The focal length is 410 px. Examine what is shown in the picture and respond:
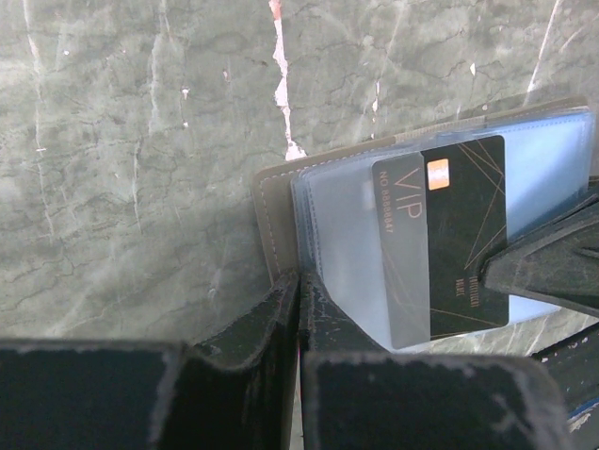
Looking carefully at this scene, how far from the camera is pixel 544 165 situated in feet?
0.54

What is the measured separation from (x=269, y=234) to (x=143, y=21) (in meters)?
0.07

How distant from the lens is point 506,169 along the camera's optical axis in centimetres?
16.1

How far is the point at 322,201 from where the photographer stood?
143mm

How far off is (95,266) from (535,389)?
12.4 cm

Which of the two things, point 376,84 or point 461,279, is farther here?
point 461,279

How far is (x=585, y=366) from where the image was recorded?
0.27m

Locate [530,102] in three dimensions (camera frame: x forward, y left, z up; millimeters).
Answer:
(182, -107, 56)

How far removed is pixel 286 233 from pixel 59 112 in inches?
3.04

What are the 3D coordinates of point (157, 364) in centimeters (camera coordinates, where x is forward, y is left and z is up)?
(3.4, 1.2, -1.1)

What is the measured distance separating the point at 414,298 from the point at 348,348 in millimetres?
99

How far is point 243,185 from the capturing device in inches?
5.40

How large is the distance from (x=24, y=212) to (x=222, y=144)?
5.8 centimetres

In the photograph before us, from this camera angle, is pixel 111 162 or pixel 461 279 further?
pixel 461 279

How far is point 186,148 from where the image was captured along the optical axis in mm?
127

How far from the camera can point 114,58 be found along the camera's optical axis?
0.371ft

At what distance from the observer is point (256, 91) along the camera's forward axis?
131 millimetres

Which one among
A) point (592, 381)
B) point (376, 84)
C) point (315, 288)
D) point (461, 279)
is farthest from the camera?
point (592, 381)

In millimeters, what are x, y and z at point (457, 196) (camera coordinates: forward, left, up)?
(158, -62, 11)

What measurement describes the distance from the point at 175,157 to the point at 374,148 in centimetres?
7.3

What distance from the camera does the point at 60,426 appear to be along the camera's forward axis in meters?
0.03

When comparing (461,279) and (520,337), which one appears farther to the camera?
(520,337)

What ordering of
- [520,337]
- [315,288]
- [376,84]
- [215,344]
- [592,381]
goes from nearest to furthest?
[215,344] < [315,288] < [376,84] < [520,337] < [592,381]
